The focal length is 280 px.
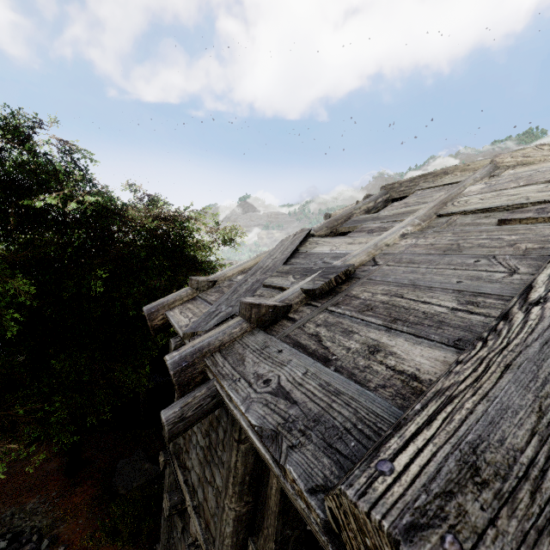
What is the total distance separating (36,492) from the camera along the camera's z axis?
10891 millimetres

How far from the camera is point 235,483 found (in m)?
2.87

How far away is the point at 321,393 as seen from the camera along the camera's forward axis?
163 cm

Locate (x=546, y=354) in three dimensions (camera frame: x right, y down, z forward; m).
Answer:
(1.01, 0.29, 1.02)

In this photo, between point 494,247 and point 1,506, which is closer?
point 494,247

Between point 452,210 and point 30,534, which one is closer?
point 452,210

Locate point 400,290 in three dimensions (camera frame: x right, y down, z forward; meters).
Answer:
(1.12, 0.13, 2.46)

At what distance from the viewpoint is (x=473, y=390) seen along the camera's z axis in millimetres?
987

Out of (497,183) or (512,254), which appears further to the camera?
(497,183)

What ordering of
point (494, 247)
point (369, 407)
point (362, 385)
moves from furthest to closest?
point (494, 247)
point (362, 385)
point (369, 407)

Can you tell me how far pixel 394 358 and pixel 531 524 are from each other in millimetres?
1028

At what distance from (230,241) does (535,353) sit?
13.8 metres

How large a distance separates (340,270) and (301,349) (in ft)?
3.85

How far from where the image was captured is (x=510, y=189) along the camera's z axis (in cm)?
359

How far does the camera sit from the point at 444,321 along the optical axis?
6.09 feet

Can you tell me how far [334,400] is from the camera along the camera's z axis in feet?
5.07

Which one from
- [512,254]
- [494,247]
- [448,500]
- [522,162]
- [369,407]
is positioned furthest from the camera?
[522,162]

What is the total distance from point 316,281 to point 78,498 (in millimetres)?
13760

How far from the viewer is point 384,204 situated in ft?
22.9

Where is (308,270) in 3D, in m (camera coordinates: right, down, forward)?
(0.44, -0.06, 3.62)

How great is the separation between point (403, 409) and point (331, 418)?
365 mm

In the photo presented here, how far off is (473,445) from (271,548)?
9.22ft

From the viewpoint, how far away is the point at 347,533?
92 cm
